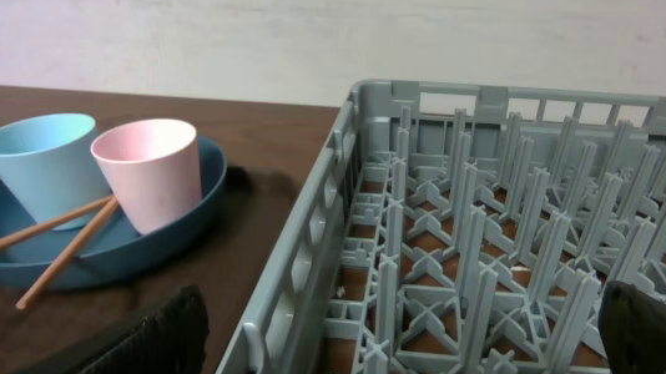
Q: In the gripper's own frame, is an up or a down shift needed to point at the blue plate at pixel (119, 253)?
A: down
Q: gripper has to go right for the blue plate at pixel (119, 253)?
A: nope
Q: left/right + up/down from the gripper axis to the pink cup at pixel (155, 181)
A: left 18.4cm, down 6.5cm
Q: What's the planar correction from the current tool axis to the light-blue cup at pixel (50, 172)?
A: left 26.9cm, down 6.1cm
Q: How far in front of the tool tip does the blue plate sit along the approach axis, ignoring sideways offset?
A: 15.6cm
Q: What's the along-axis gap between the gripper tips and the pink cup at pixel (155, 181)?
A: 20.3cm
